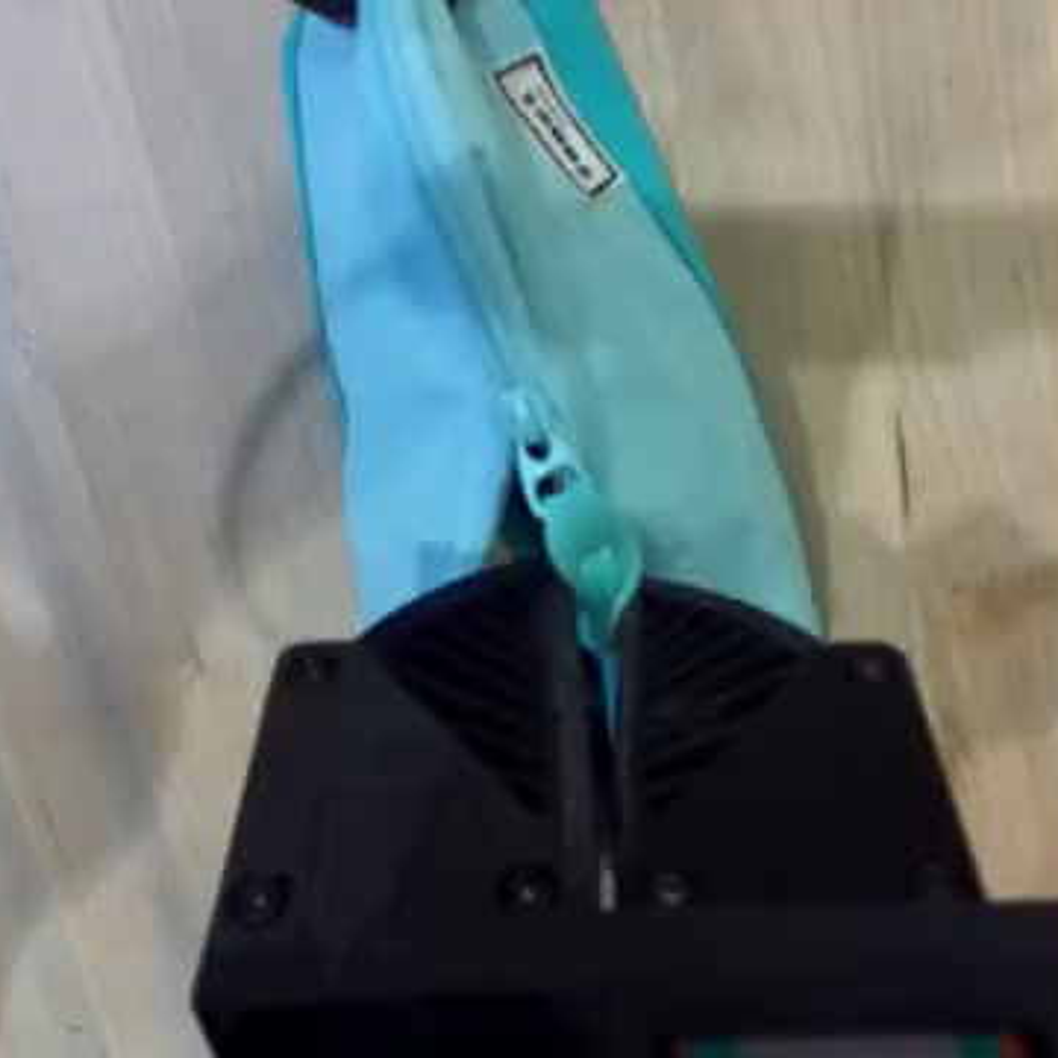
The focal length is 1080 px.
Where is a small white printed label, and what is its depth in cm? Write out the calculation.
Position in the image: (527, 83)
Edges: (515, 64), (599, 191)
Size in pixels = √((599 - 515)² + (191 - 64)²) = 152 px
Real size ≈ 3.1 cm
Depth = focal length × real size / size in pixels = 1080 × 3.1 / 152 = 22.0 cm
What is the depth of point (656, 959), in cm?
9.9
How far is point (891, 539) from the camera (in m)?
0.299
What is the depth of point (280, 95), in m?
0.275
